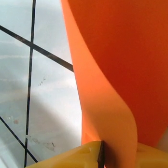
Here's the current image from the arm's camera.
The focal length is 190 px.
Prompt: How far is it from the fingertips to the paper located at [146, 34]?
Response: Estimated at 57 mm.

